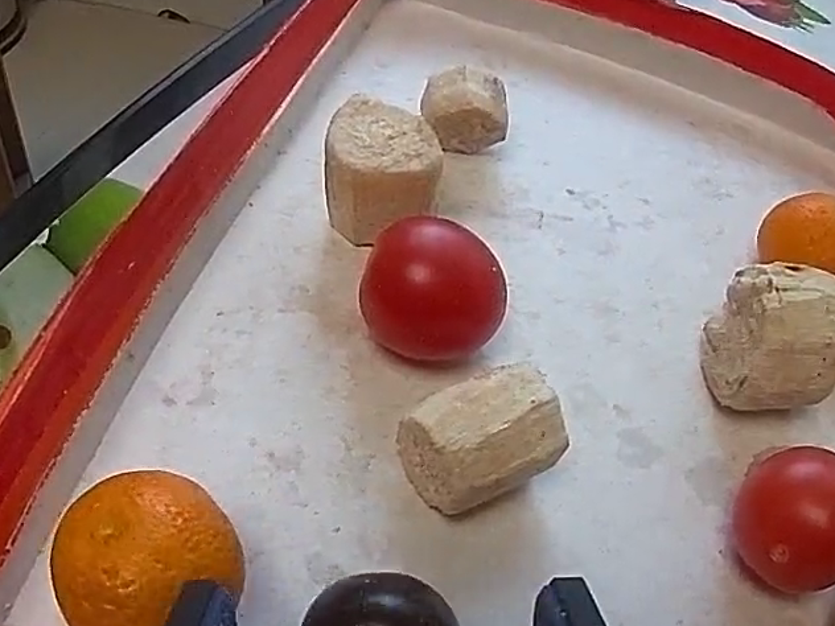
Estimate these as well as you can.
Placing cropped thumbnails of the orange near (132,539) and the chunk near (485,432) side by side in their original left-to-right order, which would be at the left end, the chunk near (485,432) or the orange near (132,539)? Format: JSON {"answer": "the orange"}
Going from the bottom of the image toward the top, which do you get to later: the chunk near (485,432) or the orange near (132,539)? Format: JSON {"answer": "the chunk"}
After rotating this photo by 180 degrees, is the orange near (132,539) to the right or left of the chunk near (485,432)? Format: JSON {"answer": "right"}
